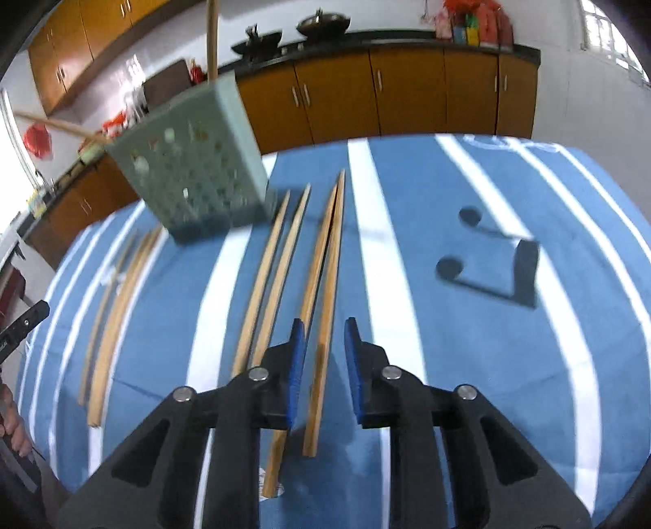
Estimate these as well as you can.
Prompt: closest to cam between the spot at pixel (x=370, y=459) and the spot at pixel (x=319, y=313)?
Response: The spot at pixel (x=370, y=459)

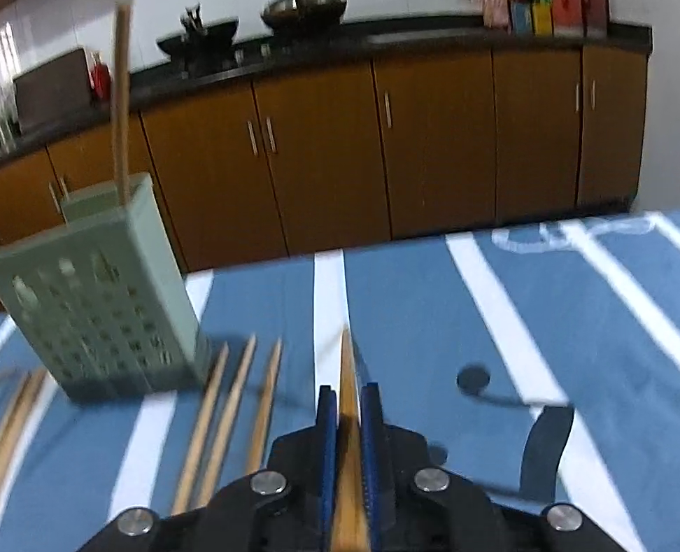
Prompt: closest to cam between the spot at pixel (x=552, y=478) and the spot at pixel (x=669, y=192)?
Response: The spot at pixel (x=552, y=478)

